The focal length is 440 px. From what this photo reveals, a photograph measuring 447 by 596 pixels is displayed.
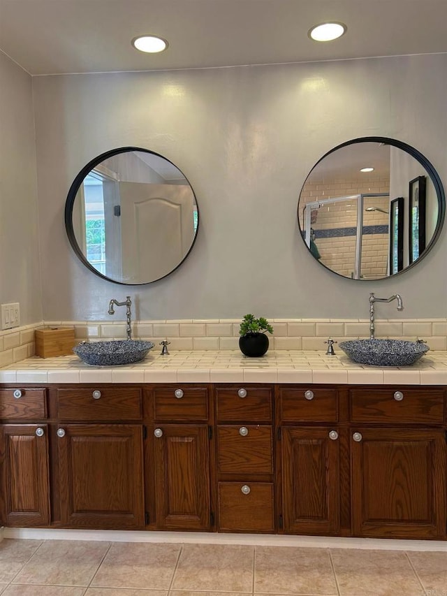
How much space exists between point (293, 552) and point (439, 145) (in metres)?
2.22

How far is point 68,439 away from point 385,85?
98.0 inches

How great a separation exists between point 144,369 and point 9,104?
1.60 metres

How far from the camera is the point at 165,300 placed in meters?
2.60

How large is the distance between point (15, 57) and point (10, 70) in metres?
0.08

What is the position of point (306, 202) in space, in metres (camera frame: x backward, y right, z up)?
(-2.48, 0.47, 0.53)

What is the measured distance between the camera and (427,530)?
2021 mm

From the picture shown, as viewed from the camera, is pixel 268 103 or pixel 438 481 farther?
pixel 268 103

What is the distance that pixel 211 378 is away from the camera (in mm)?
2074

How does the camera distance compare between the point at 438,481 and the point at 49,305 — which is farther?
the point at 49,305

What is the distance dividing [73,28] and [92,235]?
1037 millimetres

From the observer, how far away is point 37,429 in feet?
7.07

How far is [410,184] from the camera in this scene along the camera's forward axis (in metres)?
2.44

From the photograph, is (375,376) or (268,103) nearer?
(375,376)

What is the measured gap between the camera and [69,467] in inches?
85.0

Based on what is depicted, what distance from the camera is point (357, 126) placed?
2.46 meters

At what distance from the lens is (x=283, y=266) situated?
2.53 metres

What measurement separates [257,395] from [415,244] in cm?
123

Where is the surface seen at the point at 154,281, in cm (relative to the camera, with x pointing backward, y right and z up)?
(-258, -41, 10)

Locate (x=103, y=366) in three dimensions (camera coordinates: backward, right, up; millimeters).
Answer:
(-2199, -595, -340)

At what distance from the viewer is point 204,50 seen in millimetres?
2316
